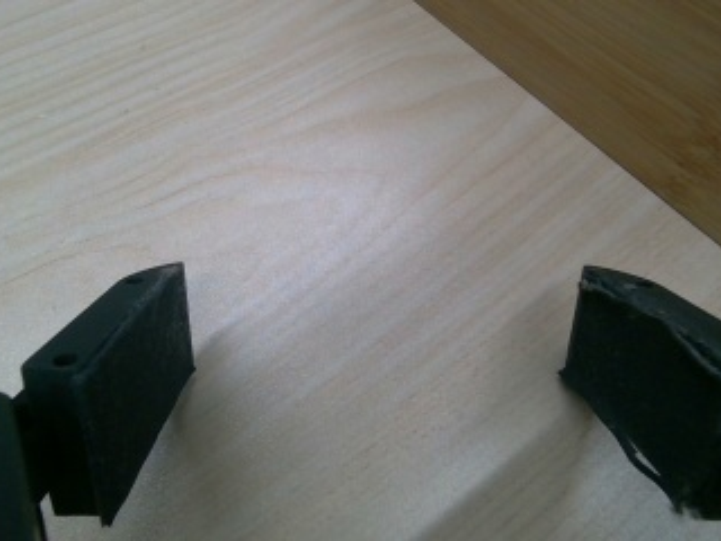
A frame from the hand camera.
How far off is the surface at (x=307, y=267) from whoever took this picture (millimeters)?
~113 millimeters
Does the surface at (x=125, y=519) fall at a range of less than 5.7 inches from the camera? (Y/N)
Y
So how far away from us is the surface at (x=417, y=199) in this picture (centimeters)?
~12.2 centimeters
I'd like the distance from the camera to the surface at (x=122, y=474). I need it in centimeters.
~6.7 centimeters
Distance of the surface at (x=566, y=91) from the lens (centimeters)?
~13.0 centimeters
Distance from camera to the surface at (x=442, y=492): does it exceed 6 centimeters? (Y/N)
Y
